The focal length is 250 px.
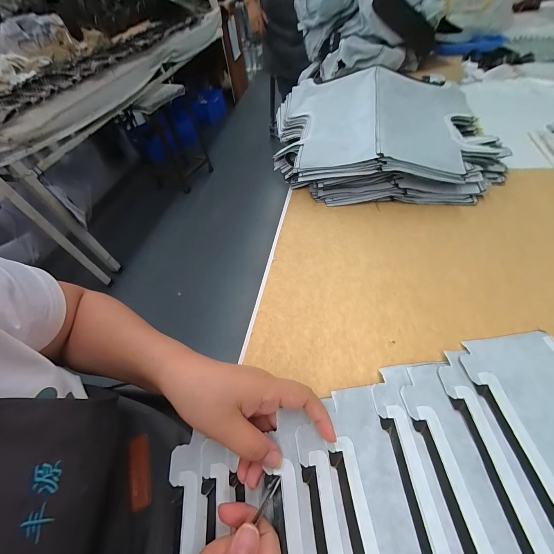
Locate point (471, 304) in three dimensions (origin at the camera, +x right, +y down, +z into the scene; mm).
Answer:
(237, 33, 304)

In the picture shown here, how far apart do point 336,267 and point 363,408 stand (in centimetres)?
18.0

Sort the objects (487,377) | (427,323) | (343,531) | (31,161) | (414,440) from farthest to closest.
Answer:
(31,161) > (427,323) > (487,377) > (414,440) > (343,531)

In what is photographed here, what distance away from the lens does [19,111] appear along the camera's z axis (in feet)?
3.049

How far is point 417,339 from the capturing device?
0.281 metres

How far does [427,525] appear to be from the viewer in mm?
189

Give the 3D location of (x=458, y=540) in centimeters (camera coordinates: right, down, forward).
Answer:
(13.2, 19.1, 18.1)

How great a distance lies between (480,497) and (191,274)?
2.211m

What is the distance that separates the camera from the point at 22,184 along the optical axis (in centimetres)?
97.9

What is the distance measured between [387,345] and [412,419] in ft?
0.243

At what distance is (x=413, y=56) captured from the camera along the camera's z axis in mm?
760

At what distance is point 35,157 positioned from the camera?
1.014m

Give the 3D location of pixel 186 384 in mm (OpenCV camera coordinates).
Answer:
(-72, 85, 197)

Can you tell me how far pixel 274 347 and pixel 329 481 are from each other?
0.416 ft

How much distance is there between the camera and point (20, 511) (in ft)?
0.466

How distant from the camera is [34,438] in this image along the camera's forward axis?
0.158 meters

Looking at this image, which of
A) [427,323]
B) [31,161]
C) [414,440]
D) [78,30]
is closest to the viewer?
[414,440]

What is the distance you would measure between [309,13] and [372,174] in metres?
0.759

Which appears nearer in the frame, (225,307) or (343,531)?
(343,531)

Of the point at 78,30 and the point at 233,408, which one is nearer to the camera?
the point at 233,408

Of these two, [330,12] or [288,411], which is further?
[330,12]

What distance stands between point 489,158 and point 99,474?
61.4 cm

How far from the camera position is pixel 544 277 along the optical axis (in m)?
0.309
